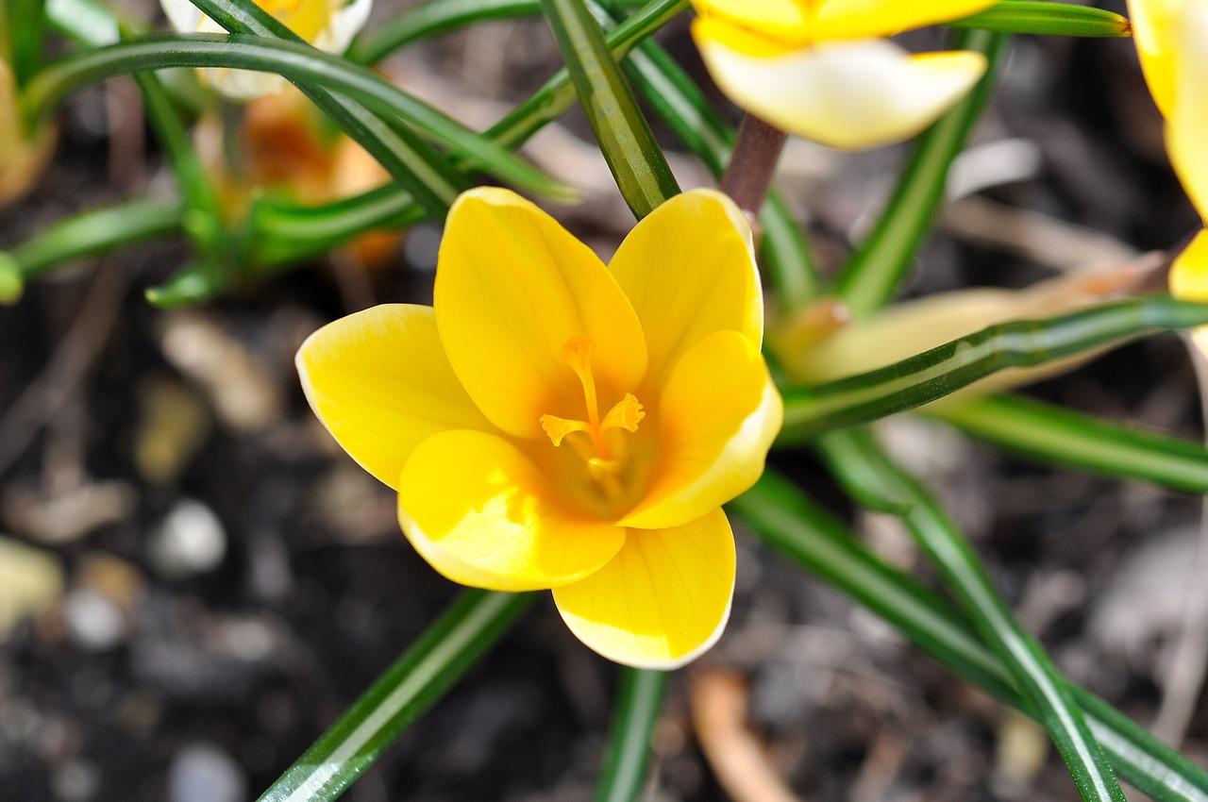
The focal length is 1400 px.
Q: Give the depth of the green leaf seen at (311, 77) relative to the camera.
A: Approximately 0.12 meters.
